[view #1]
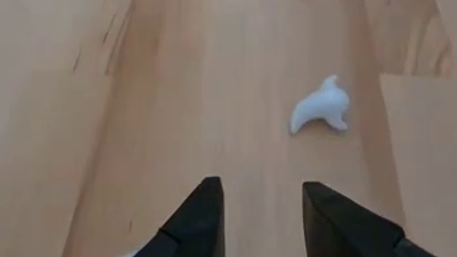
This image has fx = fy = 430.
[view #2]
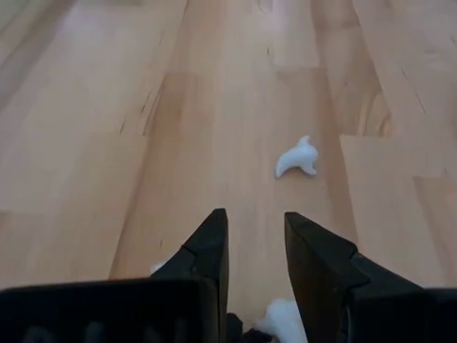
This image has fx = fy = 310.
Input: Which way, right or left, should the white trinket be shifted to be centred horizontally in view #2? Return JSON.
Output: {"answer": "left"}
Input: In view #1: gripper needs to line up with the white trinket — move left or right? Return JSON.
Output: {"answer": "right"}
